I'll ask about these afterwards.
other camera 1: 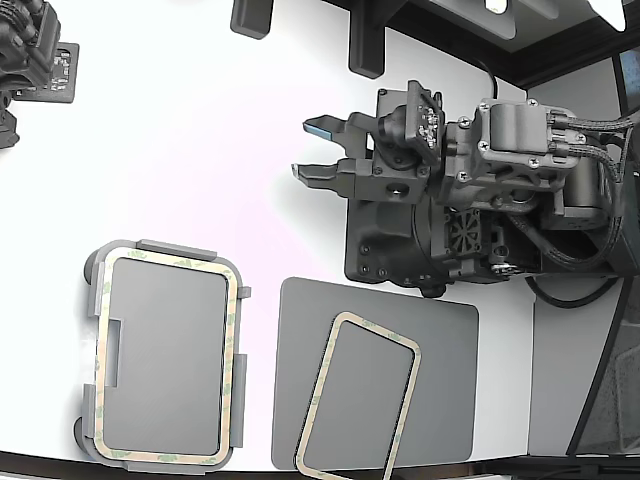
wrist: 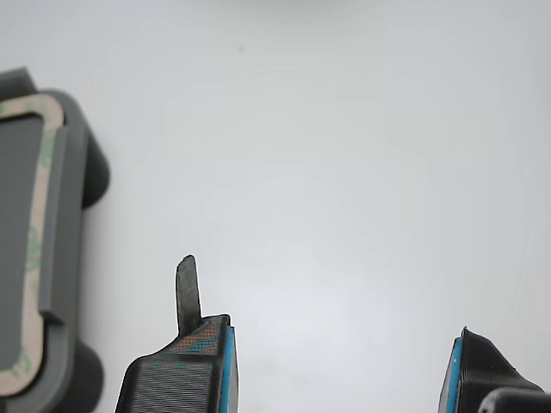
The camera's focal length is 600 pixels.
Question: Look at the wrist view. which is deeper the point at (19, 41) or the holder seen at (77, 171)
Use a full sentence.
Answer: As for the point at (19, 41) and the holder seen at (77, 171), the farther away is the point at (19, 41).

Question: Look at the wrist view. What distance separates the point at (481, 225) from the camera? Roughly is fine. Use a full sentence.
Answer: Along the camera's viewing axis, the point at (481, 225) is 31 cm out.

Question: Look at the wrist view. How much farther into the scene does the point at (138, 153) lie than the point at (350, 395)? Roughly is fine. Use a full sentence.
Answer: The camera's distance to the point at (138, 153) is greater than its distance to the point at (350, 395) by 6 cm.

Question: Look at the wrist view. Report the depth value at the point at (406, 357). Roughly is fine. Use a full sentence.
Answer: As far as I can tell, the point at (406, 357) is 28 cm from the camera.

